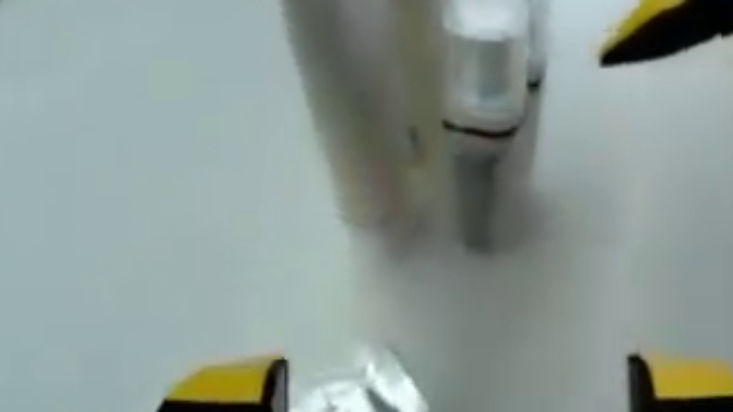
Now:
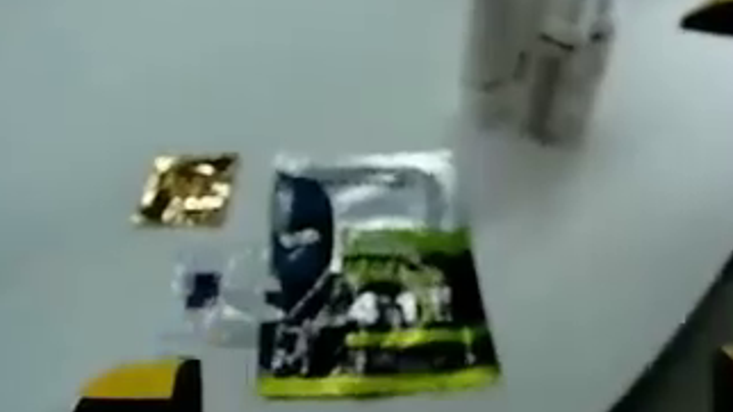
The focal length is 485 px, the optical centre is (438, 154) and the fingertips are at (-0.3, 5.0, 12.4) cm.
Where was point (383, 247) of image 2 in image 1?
out of view
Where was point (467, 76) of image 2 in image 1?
[352, 215]
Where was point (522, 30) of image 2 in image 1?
[404, 102]
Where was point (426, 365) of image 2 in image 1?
out of view
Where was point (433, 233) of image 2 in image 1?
out of view
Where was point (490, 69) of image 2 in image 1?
[383, 196]
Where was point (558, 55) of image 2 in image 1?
[492, 149]
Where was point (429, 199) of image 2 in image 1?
out of view
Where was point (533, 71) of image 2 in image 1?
[448, 164]
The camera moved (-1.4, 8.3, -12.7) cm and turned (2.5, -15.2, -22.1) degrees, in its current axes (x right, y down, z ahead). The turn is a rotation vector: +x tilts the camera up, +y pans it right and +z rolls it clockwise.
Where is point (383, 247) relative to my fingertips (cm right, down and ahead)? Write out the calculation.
Same point in image 1: out of view, so can't triangulate
Depth by eye ≈ 26.5 cm
Right of the camera = (x - centre x) · depth / focal length = (383 - 438) · 26.5 / 485 = -3.0 cm
Down from the camera = (y - centre y) · depth / focal length = (247 - 154) · 26.5 / 485 = 5.1 cm
Offset = (right, down, depth) - fingertips = (-3.0, 5.1, 26.5) - (-0.3, 5.0, 12.4) = (-2.7, 0.1, 14.1) cm
Between the fingers? no
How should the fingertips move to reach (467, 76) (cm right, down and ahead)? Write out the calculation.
Same point in image 1: (352, 215)
Lens distortion: small
Without the rotation = (352, 215) rotated by (-2.5, 15.2, 22.1) degrees = (458, 223)
Parallax in y = 223 - 76 = 147 px
Pixels from centre = 223 - 154 = 69 px
Depth = (focal length · move down - pixels from centre · move ahead) / parallax = (485 · 8.3 - 69 · (-12.7)) / 147 = (4025.5 - (-876.3)) / 147 = 4901.8 / 147 = 33.3 cm
Right of the camera = (x - centre x) · depth / focal length = (467 - 438) · 33.3 / 485 = 2.0 cm
Down from the camera = (y - centre y) · depth / focal length = (76 - 154) · 33.3 / 485 = -5.4 cm
Offset = (right, down, depth) - fingertips = (2.0, -5.4, 33.3) - (-0.3, 5.0, 12.4) = (2.3, -10.4, 20.9) cm
Between the fingers? no
